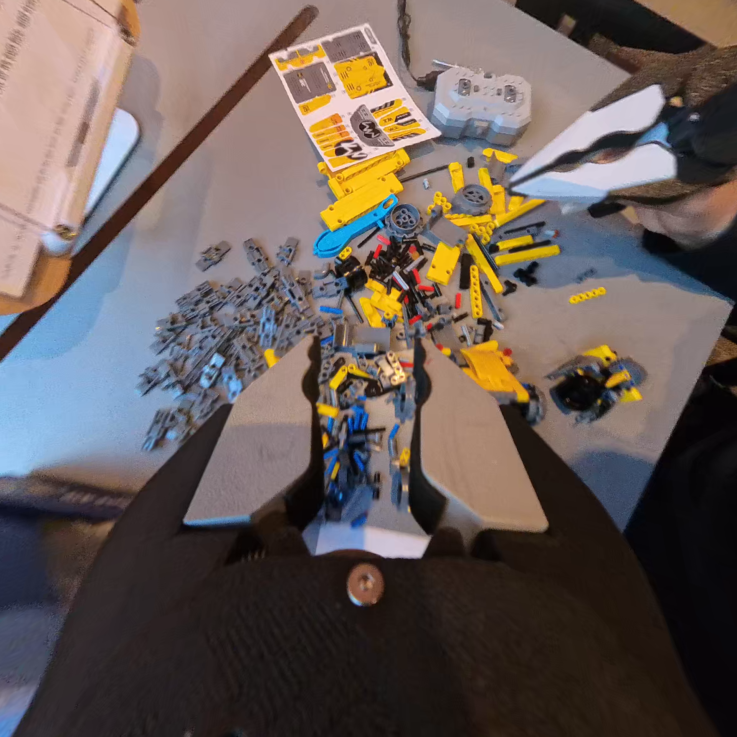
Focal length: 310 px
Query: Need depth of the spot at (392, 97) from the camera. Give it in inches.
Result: I'd say 14.1 in.
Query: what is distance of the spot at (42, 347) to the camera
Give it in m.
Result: About 0.299 m from the camera.
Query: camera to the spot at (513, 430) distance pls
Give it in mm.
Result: Approximately 84 mm.
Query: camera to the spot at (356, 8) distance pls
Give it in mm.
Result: Looks like 377 mm.
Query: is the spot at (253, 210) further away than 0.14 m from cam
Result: yes
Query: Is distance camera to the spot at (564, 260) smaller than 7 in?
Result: no
